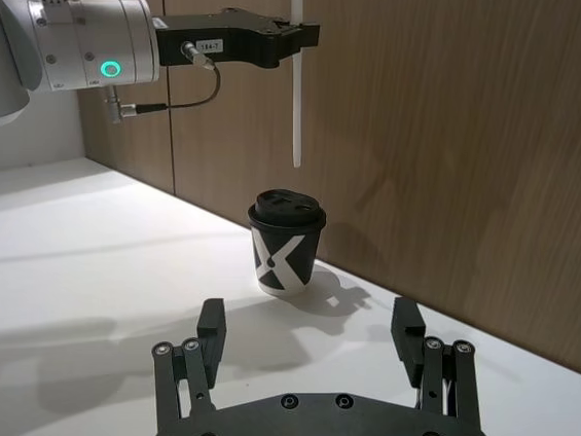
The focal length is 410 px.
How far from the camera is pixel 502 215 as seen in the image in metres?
0.40

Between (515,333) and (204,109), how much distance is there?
523 millimetres

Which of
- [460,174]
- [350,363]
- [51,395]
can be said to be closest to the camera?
[51,395]

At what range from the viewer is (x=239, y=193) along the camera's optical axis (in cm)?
64.4

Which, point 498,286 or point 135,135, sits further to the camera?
point 135,135

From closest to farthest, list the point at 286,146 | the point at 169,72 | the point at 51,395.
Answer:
1. the point at 51,395
2. the point at 286,146
3. the point at 169,72

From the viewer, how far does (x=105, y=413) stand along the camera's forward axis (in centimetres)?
30.7

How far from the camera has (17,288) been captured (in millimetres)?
453

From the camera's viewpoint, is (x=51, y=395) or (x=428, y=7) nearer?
(x=51, y=395)

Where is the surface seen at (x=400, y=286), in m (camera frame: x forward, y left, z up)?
(0.493, -0.133, -0.083)

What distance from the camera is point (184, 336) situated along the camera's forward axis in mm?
398

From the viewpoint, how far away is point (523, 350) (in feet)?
1.36

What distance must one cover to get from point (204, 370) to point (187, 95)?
23.49 inches

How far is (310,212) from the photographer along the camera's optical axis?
440 millimetres

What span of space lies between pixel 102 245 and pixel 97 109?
445 millimetres

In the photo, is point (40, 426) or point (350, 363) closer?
point (40, 426)

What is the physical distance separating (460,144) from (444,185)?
0.147 feet

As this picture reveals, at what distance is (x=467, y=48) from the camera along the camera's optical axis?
1.233 ft

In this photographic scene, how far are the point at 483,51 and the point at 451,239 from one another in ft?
0.60

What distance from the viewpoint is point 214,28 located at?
334mm

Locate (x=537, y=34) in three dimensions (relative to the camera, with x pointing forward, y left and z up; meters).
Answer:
(0.339, -0.204, 0.152)

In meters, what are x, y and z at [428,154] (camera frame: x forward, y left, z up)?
(0.427, -0.143, 0.066)

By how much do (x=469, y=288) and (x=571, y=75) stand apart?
0.22 meters
